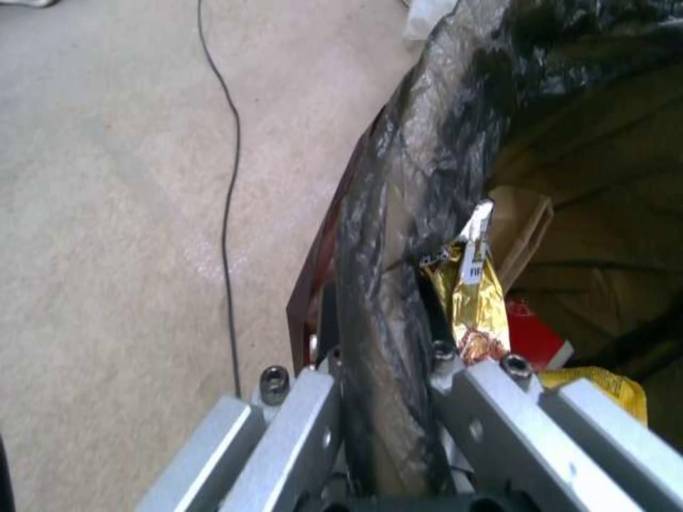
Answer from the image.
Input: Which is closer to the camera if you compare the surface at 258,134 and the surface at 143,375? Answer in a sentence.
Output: Between the surface at 258,134 and the surface at 143,375, the one more in the foreground is the surface at 143,375.
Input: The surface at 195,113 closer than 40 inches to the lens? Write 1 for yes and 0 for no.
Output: 1
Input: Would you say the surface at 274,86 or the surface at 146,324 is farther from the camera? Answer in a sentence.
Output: Of the surface at 274,86 and the surface at 146,324, the more remote from the camera is the surface at 274,86.
